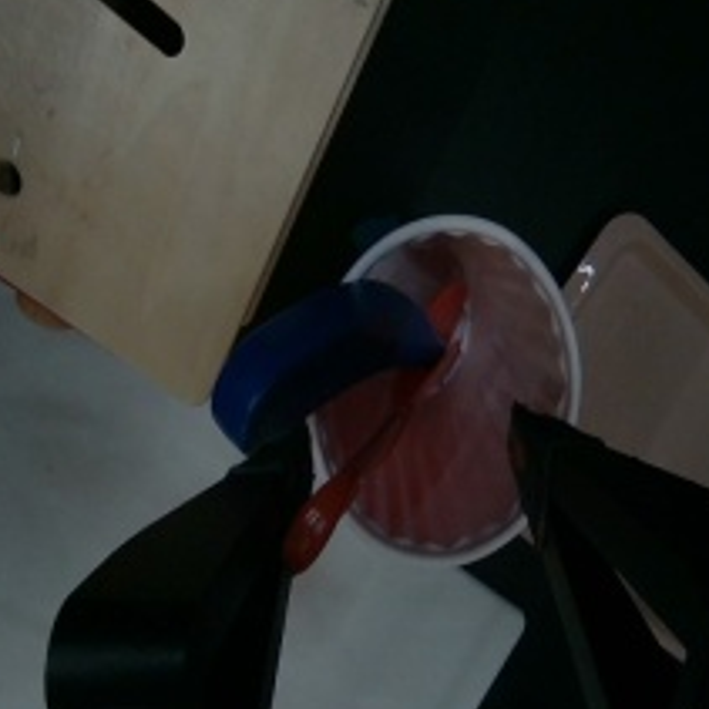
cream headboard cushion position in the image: cream headboard cushion not visible
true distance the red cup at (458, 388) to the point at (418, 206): 8cm
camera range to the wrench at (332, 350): no wrench in this image
